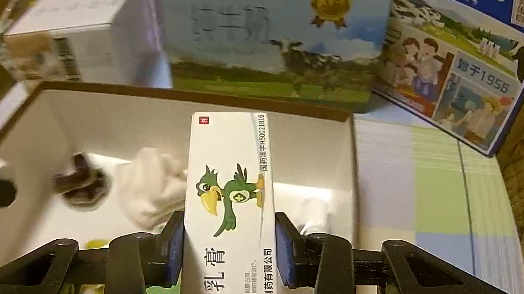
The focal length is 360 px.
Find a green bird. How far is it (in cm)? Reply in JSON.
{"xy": [236, 191], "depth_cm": 13.7}
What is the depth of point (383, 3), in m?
0.355
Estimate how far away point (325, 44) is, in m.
0.406
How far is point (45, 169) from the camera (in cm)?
39.1
